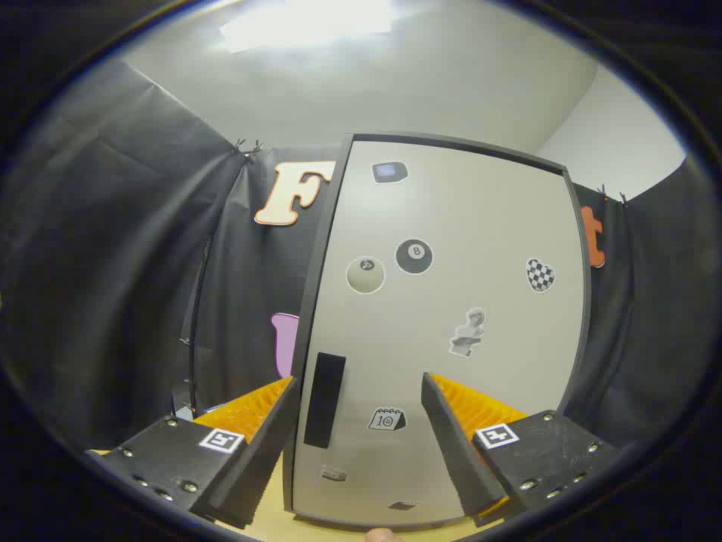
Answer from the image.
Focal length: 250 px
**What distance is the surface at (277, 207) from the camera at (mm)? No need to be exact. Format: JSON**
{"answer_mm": 825}

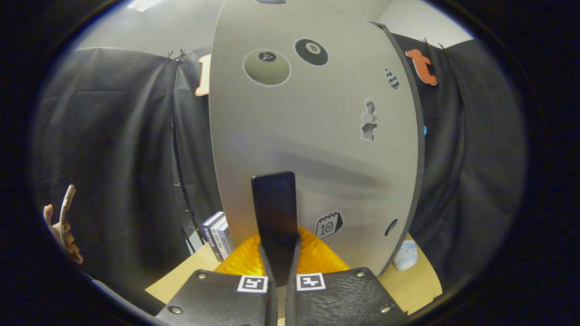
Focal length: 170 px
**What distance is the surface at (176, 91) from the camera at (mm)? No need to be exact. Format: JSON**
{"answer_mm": 747}

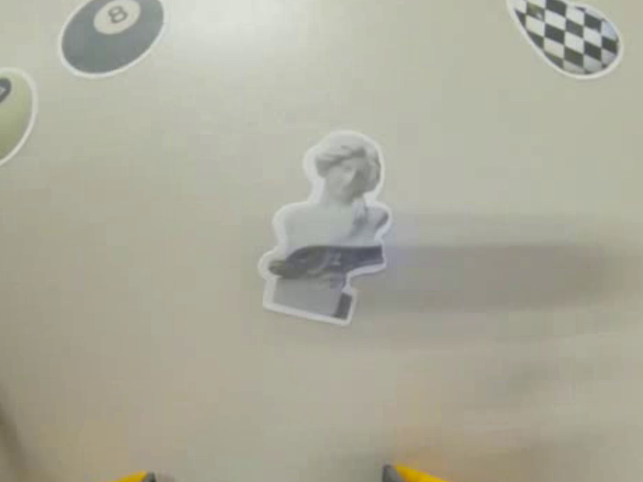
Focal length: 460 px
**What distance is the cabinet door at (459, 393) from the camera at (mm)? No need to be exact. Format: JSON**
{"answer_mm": 115}

